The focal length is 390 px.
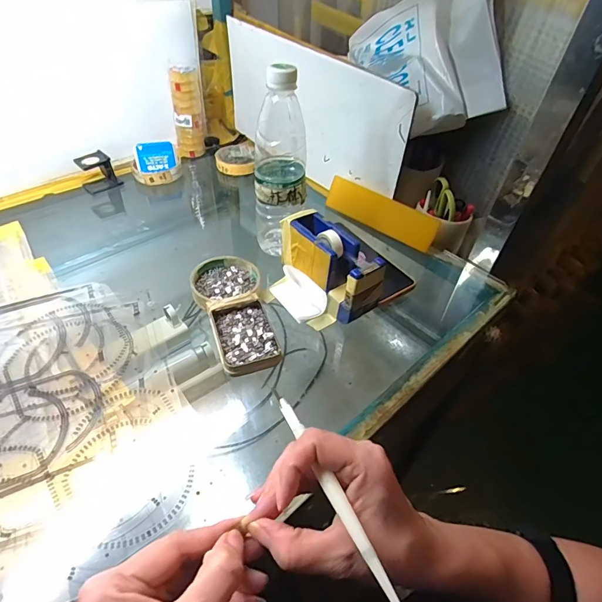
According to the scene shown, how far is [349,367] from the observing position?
63.5 cm

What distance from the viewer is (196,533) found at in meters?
0.220

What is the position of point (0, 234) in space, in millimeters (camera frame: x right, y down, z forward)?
(-402, -88, 525)

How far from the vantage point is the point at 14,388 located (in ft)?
1.207

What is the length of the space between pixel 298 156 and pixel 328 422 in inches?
14.40

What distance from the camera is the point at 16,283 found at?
46.7 centimetres

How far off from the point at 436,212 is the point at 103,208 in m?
0.580

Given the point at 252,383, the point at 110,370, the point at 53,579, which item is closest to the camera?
the point at 53,579

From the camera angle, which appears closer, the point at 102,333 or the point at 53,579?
the point at 53,579

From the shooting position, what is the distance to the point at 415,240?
0.583 m

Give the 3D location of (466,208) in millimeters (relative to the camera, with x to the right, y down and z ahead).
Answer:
(253, -141, 598)

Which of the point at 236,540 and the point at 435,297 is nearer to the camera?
the point at 236,540

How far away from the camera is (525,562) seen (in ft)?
0.893

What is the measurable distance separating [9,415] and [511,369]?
48.28 inches

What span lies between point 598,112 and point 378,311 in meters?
0.403

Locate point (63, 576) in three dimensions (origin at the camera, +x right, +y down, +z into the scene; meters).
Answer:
(-0.159, 0.184, 0.262)

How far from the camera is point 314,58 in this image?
1.983ft

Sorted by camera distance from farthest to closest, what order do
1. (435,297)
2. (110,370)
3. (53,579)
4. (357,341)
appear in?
(435,297) → (357,341) → (110,370) → (53,579)

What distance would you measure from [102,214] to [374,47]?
537 mm

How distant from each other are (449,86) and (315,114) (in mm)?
217

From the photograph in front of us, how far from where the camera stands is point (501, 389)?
3.932 ft

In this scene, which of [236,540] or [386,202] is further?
[386,202]

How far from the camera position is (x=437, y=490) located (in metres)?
1.144
